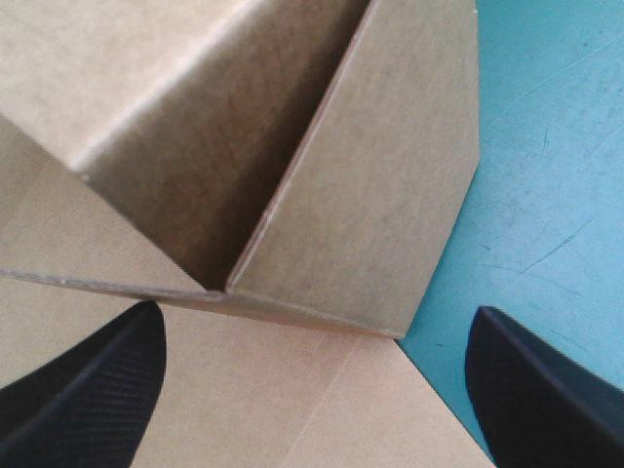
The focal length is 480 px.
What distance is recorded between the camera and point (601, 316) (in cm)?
22.6

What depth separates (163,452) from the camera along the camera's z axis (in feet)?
0.90

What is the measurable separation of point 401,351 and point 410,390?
0.02 m

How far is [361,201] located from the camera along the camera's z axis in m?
0.12

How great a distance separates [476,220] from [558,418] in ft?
0.59

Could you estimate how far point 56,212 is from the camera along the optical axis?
13.86 inches

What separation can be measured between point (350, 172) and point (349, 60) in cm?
2.8

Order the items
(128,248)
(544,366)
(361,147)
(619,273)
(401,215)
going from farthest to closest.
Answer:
(128,248) → (619,273) → (401,215) → (361,147) → (544,366)

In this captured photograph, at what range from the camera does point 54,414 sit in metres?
0.07

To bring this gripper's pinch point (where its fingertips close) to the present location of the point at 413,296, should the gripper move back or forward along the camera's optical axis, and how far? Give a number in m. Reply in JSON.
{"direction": "forward", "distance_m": 0.099}

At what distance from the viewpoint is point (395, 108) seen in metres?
0.12

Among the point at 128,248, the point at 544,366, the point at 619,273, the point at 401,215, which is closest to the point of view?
the point at 544,366

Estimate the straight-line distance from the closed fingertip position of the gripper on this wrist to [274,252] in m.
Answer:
0.04

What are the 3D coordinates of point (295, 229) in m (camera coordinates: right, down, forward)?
(-0.003, 0.004, 0.100)

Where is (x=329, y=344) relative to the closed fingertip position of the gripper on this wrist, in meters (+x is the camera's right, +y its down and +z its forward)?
(0.009, 0.040, 0.138)

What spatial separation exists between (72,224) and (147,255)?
7.1 cm

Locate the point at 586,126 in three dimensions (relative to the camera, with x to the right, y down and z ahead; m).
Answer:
(0.140, -0.043, 0.247)

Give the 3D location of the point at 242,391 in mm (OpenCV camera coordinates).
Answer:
(-38, 100, 269)

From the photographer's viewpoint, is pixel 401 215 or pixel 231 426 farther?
pixel 231 426

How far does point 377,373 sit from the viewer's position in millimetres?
249

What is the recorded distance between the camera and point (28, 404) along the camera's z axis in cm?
7.4

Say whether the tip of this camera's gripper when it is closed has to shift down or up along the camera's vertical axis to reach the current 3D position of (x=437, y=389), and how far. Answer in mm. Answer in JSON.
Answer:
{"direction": "down", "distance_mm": 57}

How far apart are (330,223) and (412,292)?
0.383 feet

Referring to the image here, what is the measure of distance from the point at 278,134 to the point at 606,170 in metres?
0.21

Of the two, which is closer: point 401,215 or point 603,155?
point 401,215

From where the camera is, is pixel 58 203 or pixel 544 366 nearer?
pixel 544 366

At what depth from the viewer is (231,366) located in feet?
0.90
